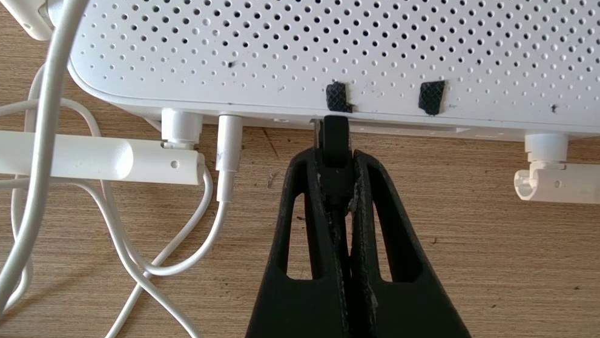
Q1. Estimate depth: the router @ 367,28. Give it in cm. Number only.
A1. 12.8

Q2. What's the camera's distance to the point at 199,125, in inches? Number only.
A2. 5.5

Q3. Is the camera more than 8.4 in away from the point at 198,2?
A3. No.

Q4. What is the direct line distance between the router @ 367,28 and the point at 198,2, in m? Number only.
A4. 0.054

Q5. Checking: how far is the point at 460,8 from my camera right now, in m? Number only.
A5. 0.129

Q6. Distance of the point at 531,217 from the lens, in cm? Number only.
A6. 16.8

